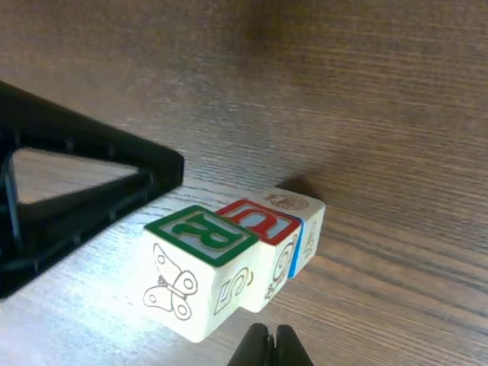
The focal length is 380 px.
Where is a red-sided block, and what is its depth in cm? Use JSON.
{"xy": [270, 223], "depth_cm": 14.9}
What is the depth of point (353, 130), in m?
0.174
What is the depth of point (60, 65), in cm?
24.1
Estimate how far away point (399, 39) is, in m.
0.157
